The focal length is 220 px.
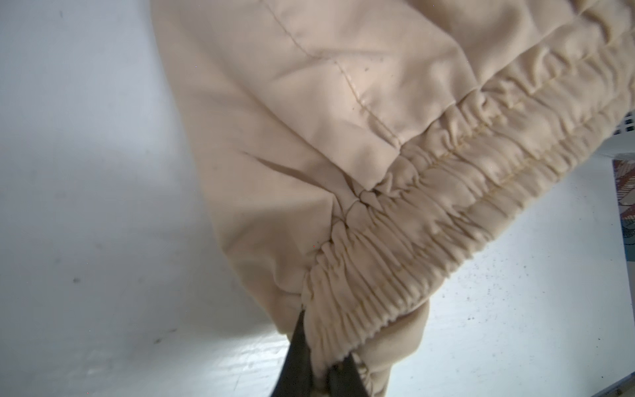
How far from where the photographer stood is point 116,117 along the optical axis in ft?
0.36

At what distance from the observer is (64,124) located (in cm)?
10.2

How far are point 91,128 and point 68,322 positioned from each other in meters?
0.08

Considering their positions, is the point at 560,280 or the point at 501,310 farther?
the point at 560,280

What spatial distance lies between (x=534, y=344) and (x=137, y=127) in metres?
0.42

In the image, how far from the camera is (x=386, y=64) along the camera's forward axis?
0.299ft

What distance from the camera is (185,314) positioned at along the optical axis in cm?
11.6

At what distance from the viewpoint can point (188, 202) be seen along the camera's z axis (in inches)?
4.74

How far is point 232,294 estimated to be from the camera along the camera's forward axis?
127 millimetres

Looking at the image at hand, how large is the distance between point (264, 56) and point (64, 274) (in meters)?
0.12

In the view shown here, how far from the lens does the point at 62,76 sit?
103 mm

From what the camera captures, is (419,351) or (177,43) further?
(419,351)

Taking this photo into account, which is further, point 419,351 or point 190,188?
point 419,351

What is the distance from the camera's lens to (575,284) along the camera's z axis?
1.087ft

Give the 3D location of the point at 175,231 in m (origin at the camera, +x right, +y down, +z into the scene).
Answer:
(-0.074, 0.019, 0.117)

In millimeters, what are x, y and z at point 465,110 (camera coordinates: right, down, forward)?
(50, -26, 75)

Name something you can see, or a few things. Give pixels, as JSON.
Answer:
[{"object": "waistband", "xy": [395, 275]}]

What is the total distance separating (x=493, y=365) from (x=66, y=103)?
0.37m
